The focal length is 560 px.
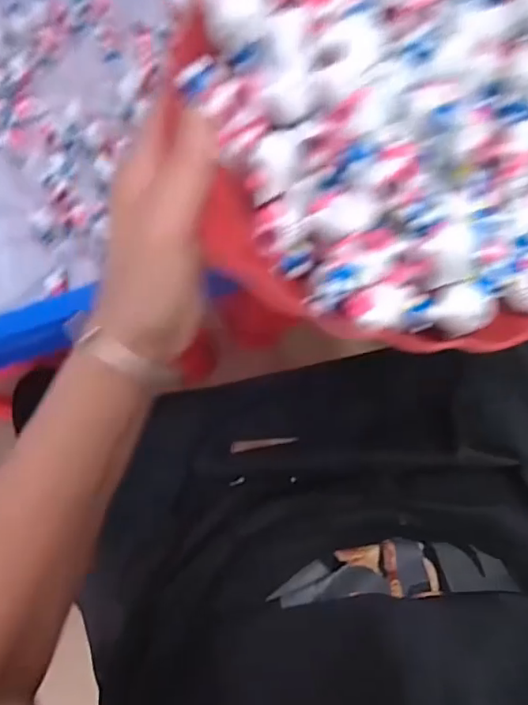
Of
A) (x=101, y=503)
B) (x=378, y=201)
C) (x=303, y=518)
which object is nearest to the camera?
(x=378, y=201)

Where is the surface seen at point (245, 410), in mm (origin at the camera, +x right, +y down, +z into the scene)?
(-17, 57, 521)

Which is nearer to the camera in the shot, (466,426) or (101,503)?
(101,503)

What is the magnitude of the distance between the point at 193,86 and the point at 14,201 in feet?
1.269

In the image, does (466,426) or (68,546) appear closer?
(68,546)

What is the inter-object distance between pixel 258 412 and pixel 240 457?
5.6 centimetres

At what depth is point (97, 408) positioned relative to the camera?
0.256 meters

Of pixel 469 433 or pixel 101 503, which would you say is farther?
pixel 469 433

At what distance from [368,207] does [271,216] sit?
0.162 ft

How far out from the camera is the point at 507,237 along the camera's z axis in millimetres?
289

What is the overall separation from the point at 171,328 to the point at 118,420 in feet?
0.166

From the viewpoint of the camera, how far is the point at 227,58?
10.57 inches

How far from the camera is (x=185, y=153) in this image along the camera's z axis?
24.6 centimetres

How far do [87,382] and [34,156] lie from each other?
1.331 feet

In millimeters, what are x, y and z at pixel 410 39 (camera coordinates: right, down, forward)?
(69, -143, 275)

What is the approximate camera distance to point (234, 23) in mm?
265

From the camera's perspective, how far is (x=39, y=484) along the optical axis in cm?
24.8

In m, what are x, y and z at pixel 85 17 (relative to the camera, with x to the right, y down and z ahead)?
(-0.167, -0.312, 0.572)

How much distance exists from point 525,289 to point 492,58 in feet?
0.381

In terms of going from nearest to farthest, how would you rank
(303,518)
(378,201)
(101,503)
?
1. (378,201)
2. (101,503)
3. (303,518)

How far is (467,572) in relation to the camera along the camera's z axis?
0.310 m

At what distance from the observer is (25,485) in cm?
24.6

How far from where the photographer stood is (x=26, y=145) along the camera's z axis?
0.572 m
